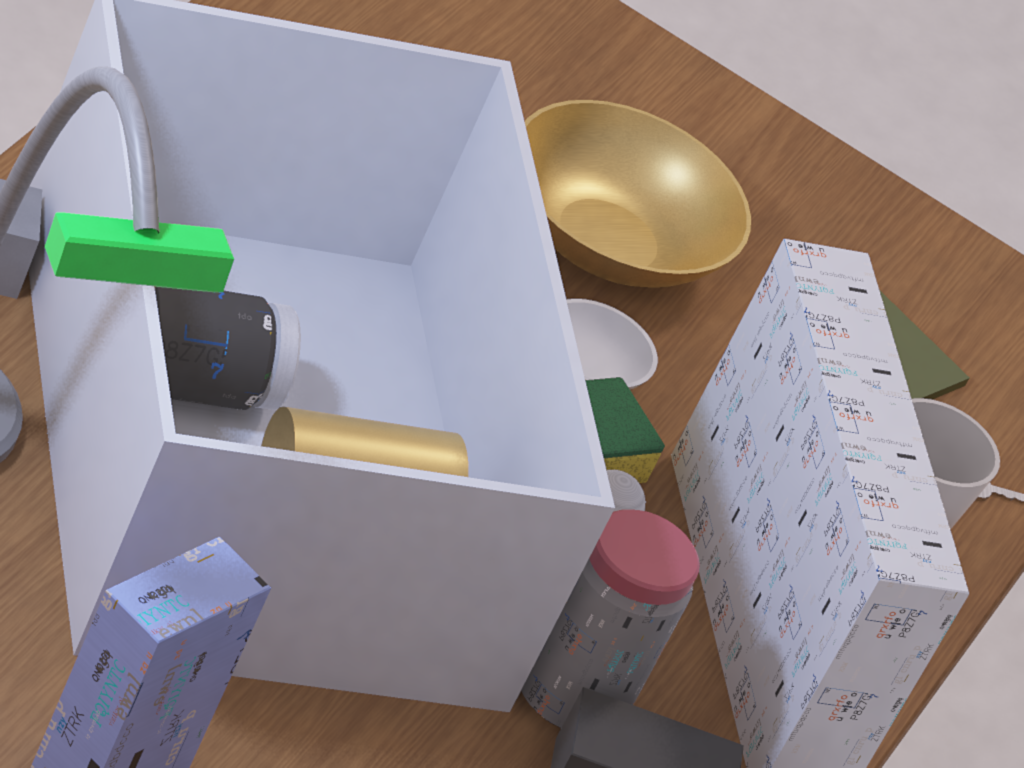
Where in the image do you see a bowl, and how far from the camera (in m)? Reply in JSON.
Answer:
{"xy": [634, 194], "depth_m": 3.072}

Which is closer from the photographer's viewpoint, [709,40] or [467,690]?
[467,690]

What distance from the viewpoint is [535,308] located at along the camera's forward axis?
8.936 ft

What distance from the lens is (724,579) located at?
109.98 inches

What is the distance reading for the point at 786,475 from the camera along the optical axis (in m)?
2.731

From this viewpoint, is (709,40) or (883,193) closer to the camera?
(883,193)

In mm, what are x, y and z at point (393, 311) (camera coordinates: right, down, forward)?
(-73, -45, 2906)

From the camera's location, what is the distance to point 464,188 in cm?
287.1

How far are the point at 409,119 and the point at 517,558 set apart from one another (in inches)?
14.69

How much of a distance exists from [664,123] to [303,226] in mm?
292

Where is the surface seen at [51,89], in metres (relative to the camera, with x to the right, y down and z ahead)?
(-0.392, -0.251, 3.998)

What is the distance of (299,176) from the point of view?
2.877m

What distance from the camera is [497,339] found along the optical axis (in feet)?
9.108

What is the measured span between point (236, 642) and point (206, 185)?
47.9 cm

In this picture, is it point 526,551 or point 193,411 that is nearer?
point 526,551

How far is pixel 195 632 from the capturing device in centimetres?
241.9

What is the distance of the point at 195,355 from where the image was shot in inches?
107.48

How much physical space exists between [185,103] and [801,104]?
1.621 metres
